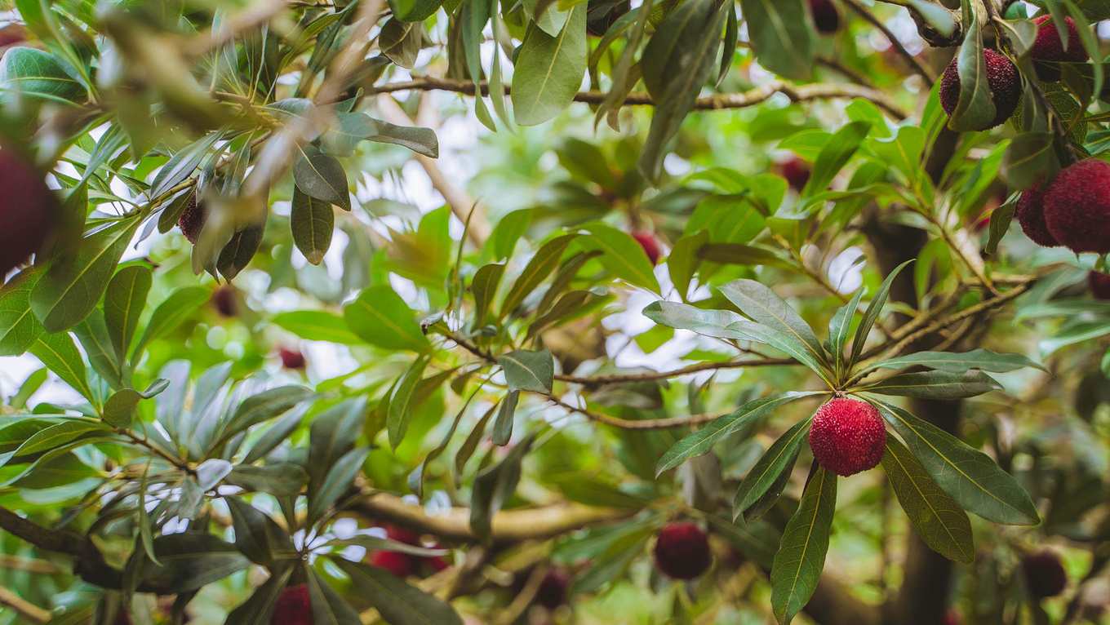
Q1. Is the spot at pixel x=304, y=218 in excess of 200 mm from the lens? Write 1 for yes and 0 for no.
A1. 1

Q2. how far the elongated leaf at x=961, y=471 from the dark red fruit at x=995, y=82
A2. Roughly 130 mm.

Q3. what depth is the dark red fruit at x=995, y=82 at
A3. About 249 mm.

Q4. Depth check: is the elongated leaf at x=961, y=471 in front of the spot at pixel x=328, y=433 from the camera's point of view? Write 1 for yes and 0 for no.
A4. 1

Q5. I need to know which of the spot at pixel x=308, y=171 and the spot at pixel x=392, y=312 is farther from the camera.
A5. It would be the spot at pixel x=392, y=312.

Q6. depth of the green leaf at x=958, y=361
A6. That's 277 mm.

